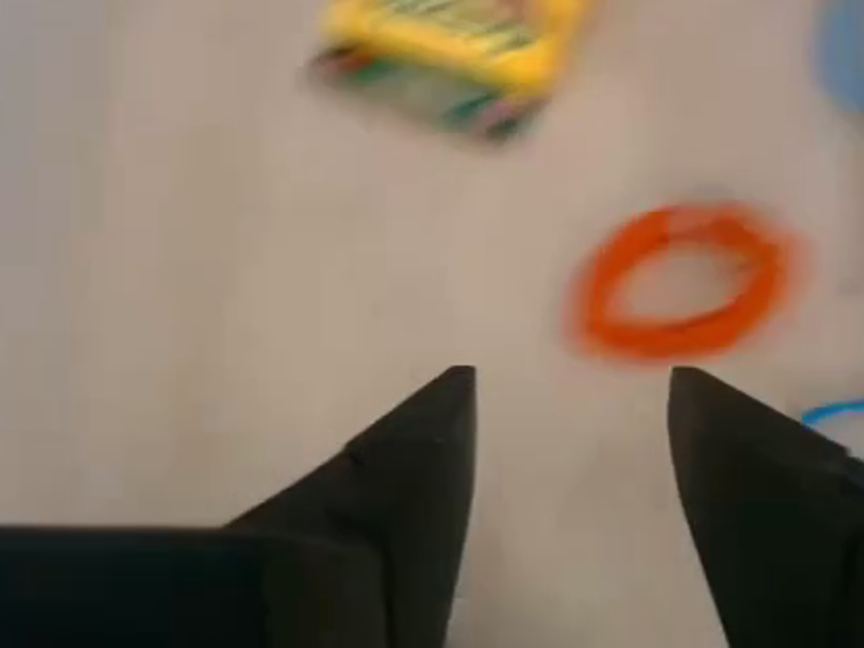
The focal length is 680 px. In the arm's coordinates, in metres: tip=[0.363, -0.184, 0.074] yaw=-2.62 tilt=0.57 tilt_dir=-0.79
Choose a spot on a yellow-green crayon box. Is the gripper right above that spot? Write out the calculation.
Yellow-green crayon box: pixel (464, 3)
Where the gripper would land: (592, 405)
Offset right in the image ≈ -0.033 m
Offset up in the image ≈ 0.118 m
Image right, in the arm's axes = (cos(yaw), sin(yaw)) = (cos(-2.62), sin(-2.62)) = (-0.867, -0.498)
Image up, in the arm's axes = (-sin(yaw), cos(yaw)) = (0.498, -0.867)
Move = offset right × image right + offset up × image up = -0.033 × (-0.867, -0.498) + 0.118 × (0.498, -0.867) = (0.087, -0.086) m
Goal = tip + move = (0.363, -0.184) + (0.087, -0.086) = (0.450, -0.270) m
Length of the move = √(0.087² + (-0.086)²) = 0.122 m
Lined up (within 0.02 m)? 0.122 ≥ 0.02, so no
